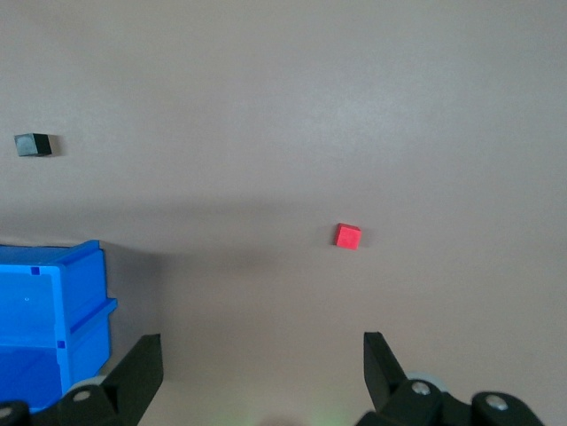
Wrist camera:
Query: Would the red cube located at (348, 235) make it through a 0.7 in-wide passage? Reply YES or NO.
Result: NO
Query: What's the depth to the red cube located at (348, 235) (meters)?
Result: ~0.587 m
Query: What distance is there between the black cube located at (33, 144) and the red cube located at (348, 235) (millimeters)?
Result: ~559 mm
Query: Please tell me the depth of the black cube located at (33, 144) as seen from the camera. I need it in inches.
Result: ~22.7 in
